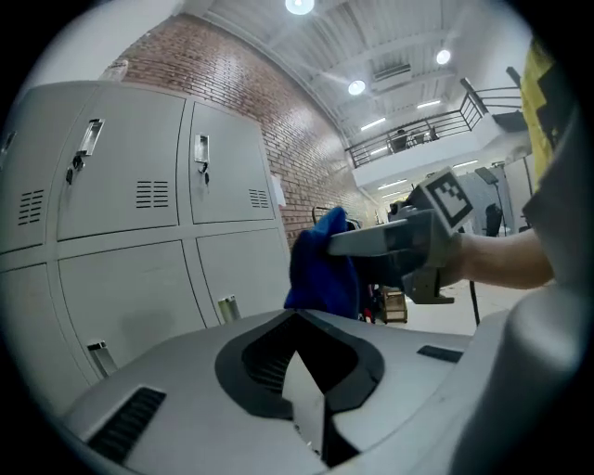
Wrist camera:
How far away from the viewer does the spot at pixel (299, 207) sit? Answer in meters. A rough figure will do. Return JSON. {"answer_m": 1.40}
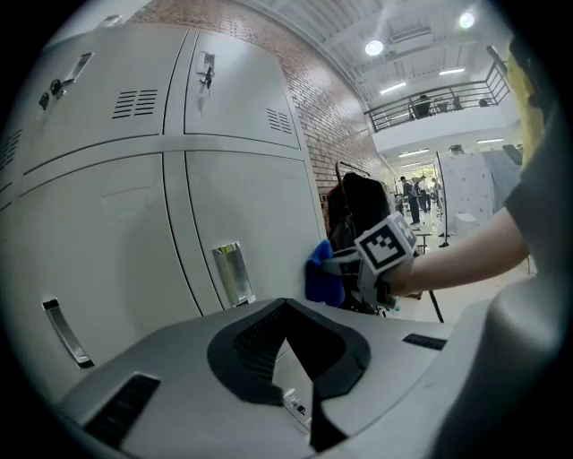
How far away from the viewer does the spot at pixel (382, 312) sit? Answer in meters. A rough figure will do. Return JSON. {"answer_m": 1.04}
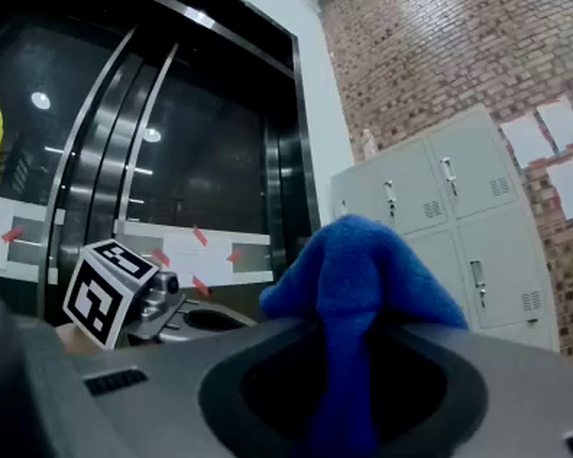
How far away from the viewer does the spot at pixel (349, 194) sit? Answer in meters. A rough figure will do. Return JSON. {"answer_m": 1.15}
